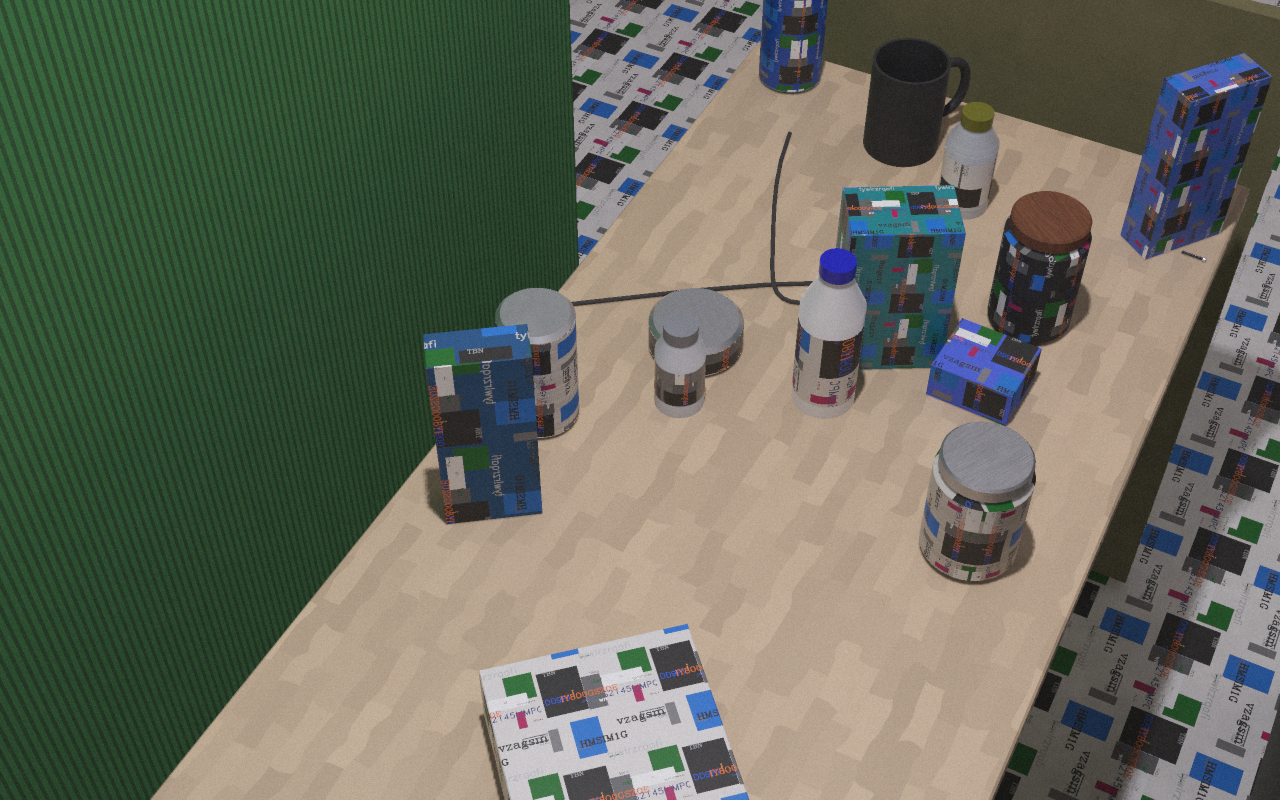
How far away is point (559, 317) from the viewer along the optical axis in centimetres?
137.4

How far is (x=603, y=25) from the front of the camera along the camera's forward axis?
10.337 feet

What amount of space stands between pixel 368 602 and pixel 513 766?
23.0cm

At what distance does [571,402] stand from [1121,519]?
3.406 feet

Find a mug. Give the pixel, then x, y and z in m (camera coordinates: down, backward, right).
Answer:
(910, 106), at (-0.286, -1.640, 0.263)

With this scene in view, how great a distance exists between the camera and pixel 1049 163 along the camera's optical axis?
5.576ft

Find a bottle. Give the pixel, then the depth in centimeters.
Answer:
(829, 338), 139.1 centimeters

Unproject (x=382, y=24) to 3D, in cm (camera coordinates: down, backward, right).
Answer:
(-35.7, -160.1, -24.5)

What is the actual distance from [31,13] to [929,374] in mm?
776

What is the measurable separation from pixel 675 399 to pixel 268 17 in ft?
1.56

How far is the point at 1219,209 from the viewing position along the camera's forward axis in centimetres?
159.8

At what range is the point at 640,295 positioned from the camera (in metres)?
1.56

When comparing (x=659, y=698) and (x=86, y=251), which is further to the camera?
(x=86, y=251)

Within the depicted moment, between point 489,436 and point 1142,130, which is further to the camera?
point 1142,130

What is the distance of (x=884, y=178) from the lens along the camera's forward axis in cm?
168.4

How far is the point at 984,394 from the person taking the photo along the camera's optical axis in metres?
1.45

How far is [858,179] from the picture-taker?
66.24 inches

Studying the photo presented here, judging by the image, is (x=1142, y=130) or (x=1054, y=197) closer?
(x=1054, y=197)

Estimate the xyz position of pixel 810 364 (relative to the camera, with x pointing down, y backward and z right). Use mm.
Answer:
(-30, -1422, 144)
